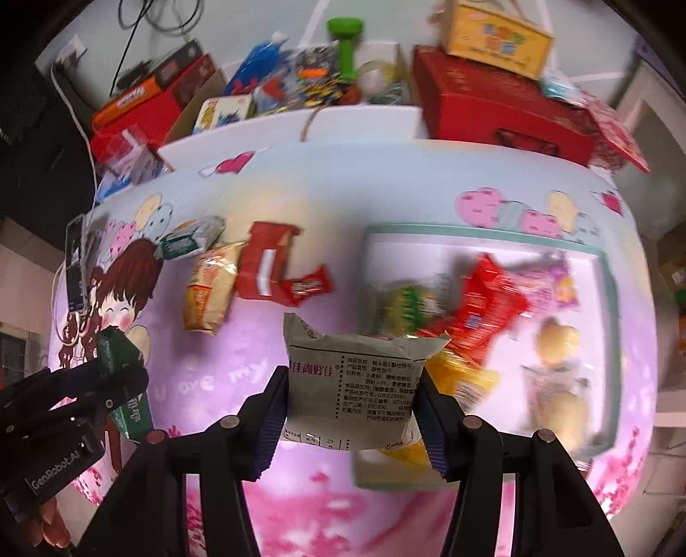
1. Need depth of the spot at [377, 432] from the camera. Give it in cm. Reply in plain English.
Estimated at 10.0 centimeters.
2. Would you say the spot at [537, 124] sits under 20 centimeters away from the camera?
no
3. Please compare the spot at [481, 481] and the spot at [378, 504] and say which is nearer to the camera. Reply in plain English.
The spot at [481, 481] is closer.
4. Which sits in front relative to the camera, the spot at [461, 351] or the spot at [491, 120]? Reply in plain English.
The spot at [461, 351].
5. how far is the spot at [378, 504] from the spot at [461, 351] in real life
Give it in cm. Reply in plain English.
~15.8 centimeters
